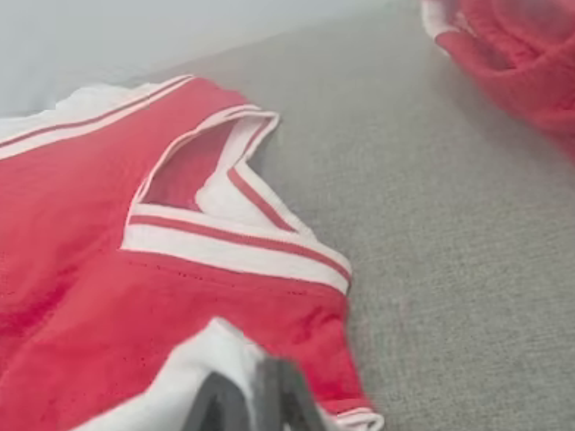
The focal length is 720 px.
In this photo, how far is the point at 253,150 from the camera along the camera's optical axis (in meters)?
0.323

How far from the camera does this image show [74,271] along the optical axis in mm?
279

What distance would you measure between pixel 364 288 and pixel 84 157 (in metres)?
0.180

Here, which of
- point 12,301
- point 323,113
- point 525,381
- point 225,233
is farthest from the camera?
point 323,113

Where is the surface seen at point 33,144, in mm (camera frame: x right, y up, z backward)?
(-134, 37, -380)

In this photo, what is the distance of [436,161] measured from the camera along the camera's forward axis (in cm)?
27.8

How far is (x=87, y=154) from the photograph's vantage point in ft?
1.165

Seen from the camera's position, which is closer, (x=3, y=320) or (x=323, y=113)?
(x=3, y=320)

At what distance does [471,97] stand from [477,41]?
2.5 cm

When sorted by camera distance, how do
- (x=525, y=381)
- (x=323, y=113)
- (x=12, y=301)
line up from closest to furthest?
(x=525, y=381) < (x=12, y=301) < (x=323, y=113)

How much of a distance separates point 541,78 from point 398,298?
0.080 metres

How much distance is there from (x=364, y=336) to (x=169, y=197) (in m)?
0.109

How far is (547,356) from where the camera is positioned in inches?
7.68

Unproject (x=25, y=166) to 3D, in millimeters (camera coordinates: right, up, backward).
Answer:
(-132, 25, -362)

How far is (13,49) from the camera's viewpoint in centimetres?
70.1

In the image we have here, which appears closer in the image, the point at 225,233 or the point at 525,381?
the point at 525,381

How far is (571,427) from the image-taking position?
7.02 inches

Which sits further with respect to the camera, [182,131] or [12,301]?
[182,131]

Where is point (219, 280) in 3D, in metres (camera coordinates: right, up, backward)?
(-0.021, -0.019, -0.215)

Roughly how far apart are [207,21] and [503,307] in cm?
53.3

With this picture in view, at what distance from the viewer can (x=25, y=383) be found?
202 millimetres

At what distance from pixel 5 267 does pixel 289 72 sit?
0.188 meters

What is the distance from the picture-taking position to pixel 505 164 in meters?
0.264
